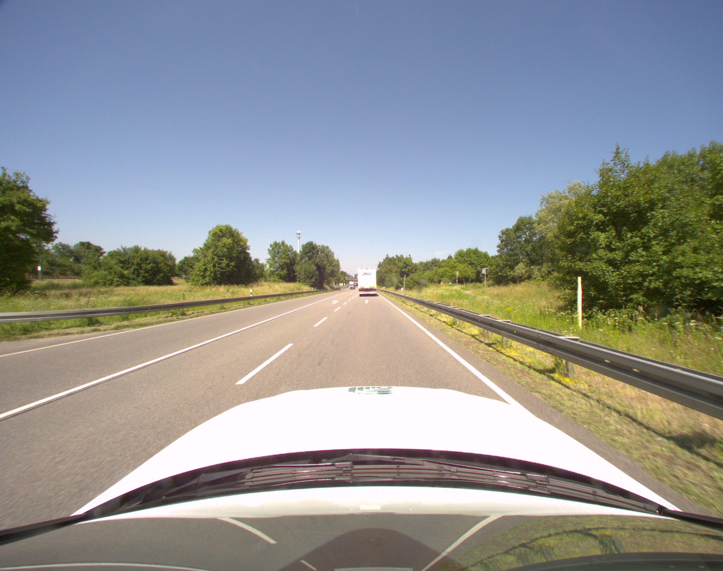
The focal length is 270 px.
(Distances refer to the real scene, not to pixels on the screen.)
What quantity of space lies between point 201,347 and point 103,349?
7.64 feet

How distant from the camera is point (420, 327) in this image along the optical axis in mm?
9495

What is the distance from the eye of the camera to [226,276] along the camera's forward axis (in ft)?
152

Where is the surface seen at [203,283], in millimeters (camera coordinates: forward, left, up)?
(40444, 24370, 46)

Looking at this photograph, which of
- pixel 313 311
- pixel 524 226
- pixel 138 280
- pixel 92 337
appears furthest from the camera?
pixel 138 280

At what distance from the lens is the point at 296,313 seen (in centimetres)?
1496

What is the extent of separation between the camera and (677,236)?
8433 millimetres

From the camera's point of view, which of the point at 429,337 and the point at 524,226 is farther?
the point at 524,226

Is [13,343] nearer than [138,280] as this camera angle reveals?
Yes

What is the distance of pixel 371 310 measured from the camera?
16.4m

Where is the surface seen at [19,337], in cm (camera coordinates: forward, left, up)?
(811, 1040, -157)

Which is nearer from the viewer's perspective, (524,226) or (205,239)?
(524,226)

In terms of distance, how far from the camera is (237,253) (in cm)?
4654

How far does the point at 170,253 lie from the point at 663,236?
9290cm

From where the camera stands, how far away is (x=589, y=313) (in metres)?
9.17

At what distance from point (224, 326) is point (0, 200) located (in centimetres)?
2095

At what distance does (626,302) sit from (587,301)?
1055mm

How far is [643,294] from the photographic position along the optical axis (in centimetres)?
870

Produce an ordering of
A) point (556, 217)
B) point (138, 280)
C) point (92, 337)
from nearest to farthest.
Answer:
point (92, 337) → point (556, 217) → point (138, 280)

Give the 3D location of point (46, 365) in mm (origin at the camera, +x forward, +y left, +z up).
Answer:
(5329, 6300, -1591)

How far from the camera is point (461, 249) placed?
66.2 metres

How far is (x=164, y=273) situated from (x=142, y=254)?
19.8 ft

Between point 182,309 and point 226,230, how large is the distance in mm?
36265
